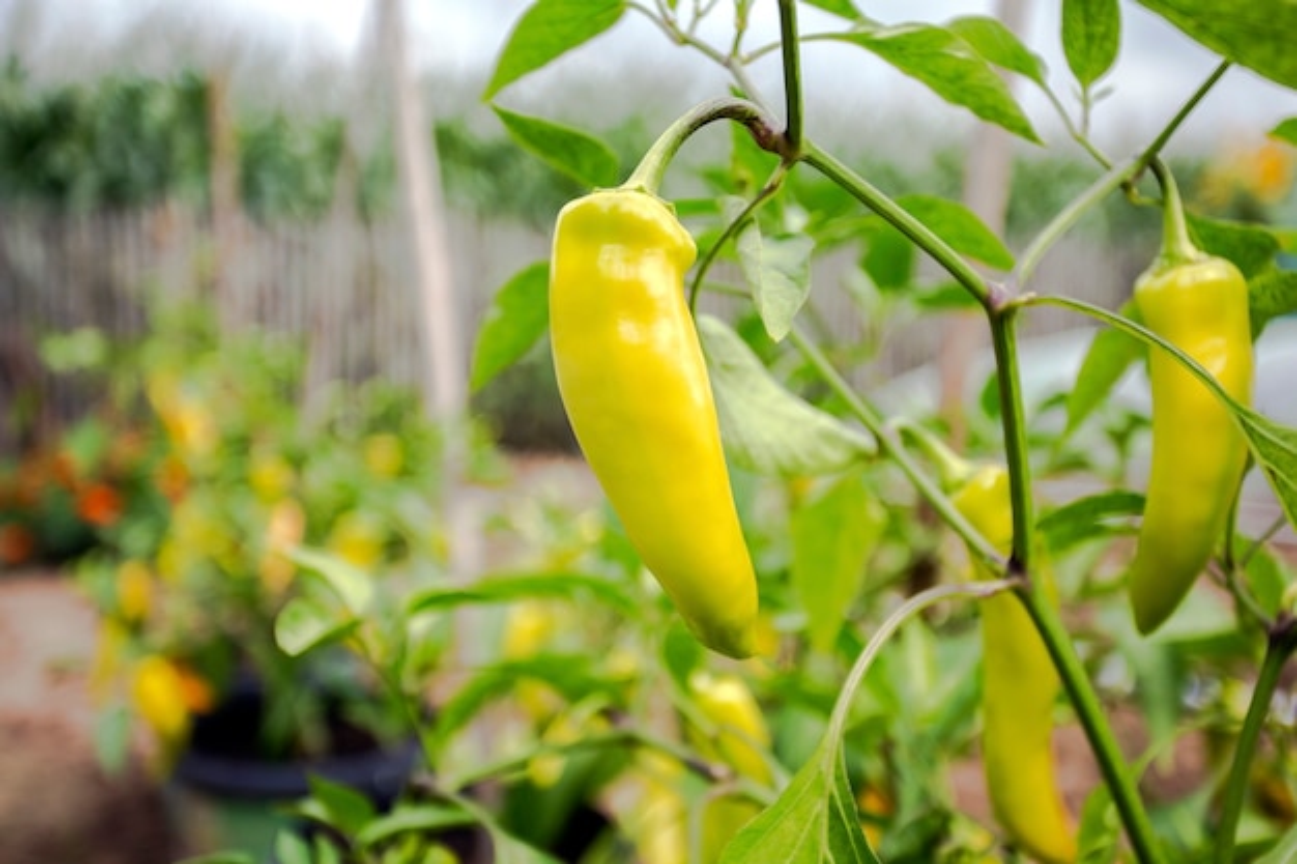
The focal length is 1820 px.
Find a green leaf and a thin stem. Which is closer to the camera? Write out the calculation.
Green leaf: at (523, 591), depth ~ 64.4 cm
Thin stem: at (1014, 432), depth ~ 47.8 cm
Depths: 47.8 < 64.4
Closer: thin stem
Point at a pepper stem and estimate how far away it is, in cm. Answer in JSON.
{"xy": [690, 127], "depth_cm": 45.9}
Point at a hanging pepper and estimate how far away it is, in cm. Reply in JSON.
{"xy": [1190, 413], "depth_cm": 50.3}
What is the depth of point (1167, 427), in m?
0.509
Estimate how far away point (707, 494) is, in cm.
46.2
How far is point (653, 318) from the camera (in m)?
0.455
